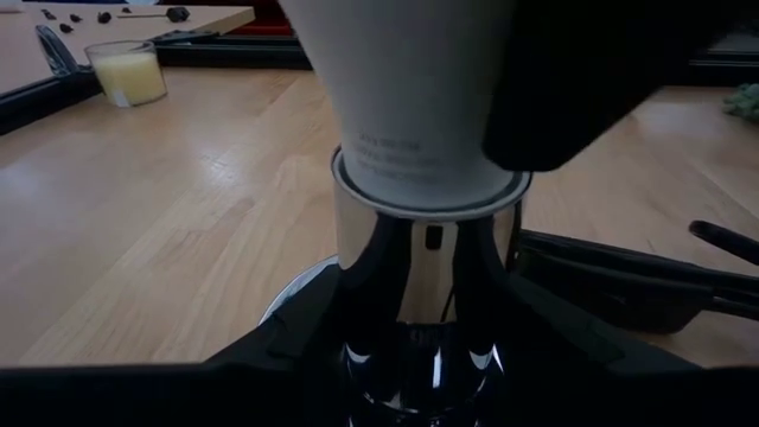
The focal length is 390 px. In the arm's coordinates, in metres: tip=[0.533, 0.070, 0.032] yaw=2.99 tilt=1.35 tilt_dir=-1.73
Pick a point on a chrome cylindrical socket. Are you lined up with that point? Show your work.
Chrome cylindrical socket: pixel (423, 298)
Spot straight below the gripper: (411, 369)
Offset right in the picture ≈ -0.002 m
Offset up in the picture ≈ -0.027 m, ignoring height (the point only appears above the landing spot because of the viewpoint)
Picture right, in the arm's axes = (cos(yaw), sin(yaw)) = (cos(2.99), sin(2.99)) = (-0.989, 0.151)
Picture up, in the arm's axes = (-sin(yaw), cos(yaw)) = (-0.151, -0.989)
Move = offset right * picture right + offset up * picture up = -0.002 * (-0.989, 0.151) + (-0.027) * (-0.151, -0.989) = (0.006, 0.026) m
Goal = tip + move = (0.533, 0.070) + (0.006, 0.026) = (0.539, 0.096) m
Length of the move = sqrt(0.006^2 + 0.026^2) = 0.027 m
Lined up (within 0.02 m)? 0.027 >= 0.02, so no
